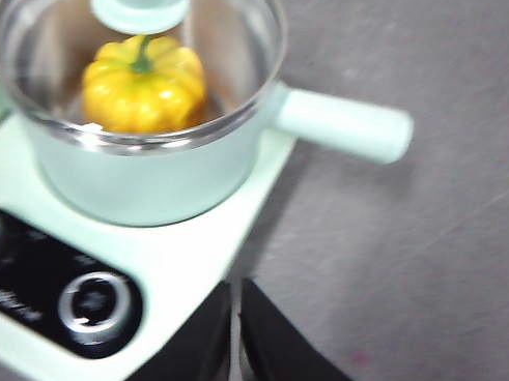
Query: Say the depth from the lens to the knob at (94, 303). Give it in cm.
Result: 24.9 cm.
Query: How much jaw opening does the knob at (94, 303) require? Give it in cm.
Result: 3.7 cm.
